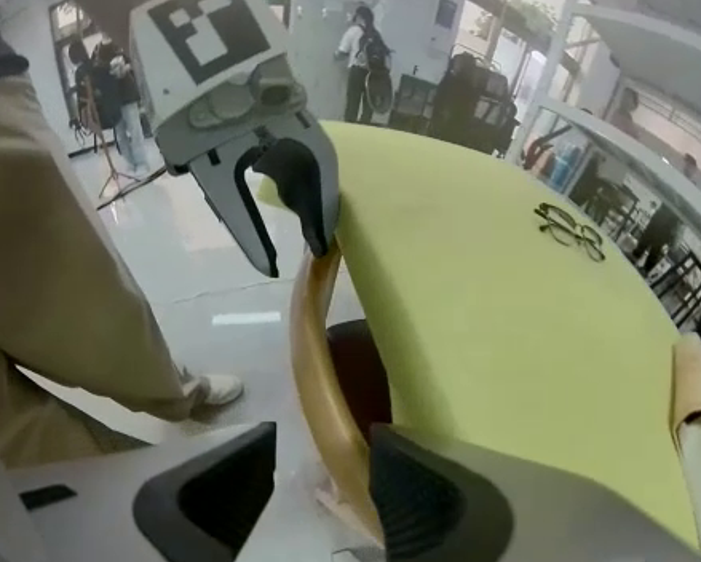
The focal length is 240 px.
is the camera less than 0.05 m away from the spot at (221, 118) no
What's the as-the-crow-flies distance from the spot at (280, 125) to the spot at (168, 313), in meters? 1.110 m
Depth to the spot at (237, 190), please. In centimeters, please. 14.2 cm
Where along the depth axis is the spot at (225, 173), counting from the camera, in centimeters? 13.7 cm
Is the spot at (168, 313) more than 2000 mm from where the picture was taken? no
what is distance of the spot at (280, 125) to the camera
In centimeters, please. 15.3 cm
